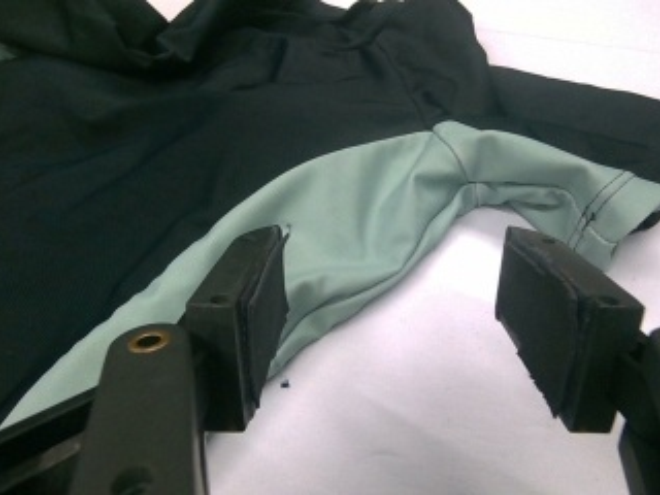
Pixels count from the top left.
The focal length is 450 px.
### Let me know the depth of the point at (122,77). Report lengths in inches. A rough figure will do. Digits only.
11

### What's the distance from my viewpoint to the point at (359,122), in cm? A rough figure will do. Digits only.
20

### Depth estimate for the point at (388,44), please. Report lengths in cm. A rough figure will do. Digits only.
27

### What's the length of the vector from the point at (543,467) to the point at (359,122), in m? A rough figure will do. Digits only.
0.15

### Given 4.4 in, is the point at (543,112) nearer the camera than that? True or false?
false

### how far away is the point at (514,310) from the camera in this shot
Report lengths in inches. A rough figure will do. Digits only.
4

